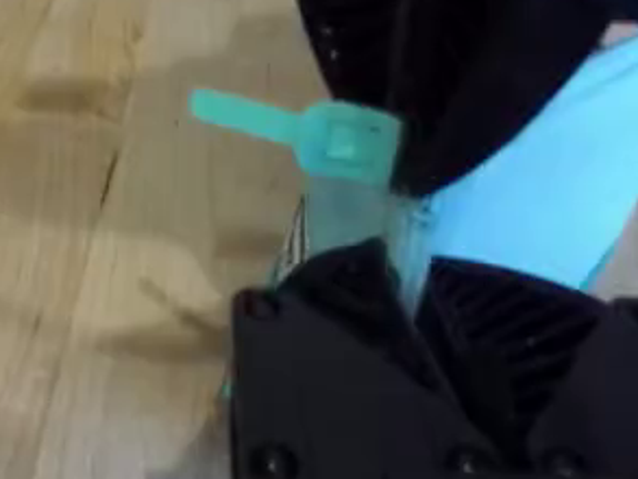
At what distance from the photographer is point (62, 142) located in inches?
12.24

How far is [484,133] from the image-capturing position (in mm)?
159

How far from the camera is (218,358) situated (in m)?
0.270

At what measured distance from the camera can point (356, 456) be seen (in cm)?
12.9

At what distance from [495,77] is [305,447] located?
0.240 feet

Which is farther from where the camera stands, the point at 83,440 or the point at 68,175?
the point at 68,175

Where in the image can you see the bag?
(571,162)

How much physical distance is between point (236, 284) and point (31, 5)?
0.178 metres

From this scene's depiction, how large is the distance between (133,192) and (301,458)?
19.7 cm

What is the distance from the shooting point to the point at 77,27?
35.4 cm

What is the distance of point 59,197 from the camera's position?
0.294 meters

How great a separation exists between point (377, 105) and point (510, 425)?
0.076 m

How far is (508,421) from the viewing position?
151 mm

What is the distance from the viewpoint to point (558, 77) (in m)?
0.149

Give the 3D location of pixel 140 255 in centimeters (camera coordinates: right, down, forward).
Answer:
(-6.6, 0.6, 28.7)

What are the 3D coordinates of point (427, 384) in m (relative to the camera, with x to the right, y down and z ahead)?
(0.019, 0.025, 0.145)

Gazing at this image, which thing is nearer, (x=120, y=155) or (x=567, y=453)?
(x=567, y=453)

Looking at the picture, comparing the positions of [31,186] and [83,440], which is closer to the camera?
[83,440]
